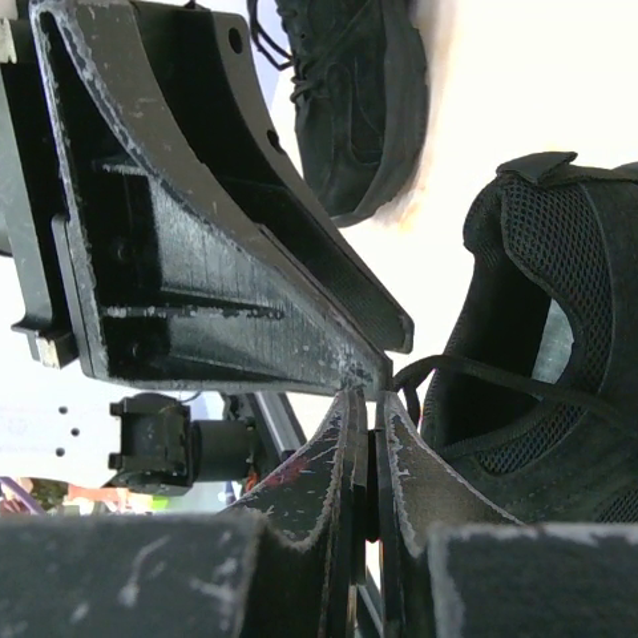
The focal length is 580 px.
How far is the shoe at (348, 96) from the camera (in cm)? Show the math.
True span ~ 9.4 cm
Edge pixels: (297, 113), (426, 71)
Apparent span = sqrt((426 - 297)**2 + (113 - 71)**2) = 136 px
Distance = focal length * true span / apparent span = 580 * 9.4 / 136 = 40.1 cm
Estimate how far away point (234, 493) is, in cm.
61.4
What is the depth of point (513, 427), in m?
0.173
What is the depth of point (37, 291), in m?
0.158
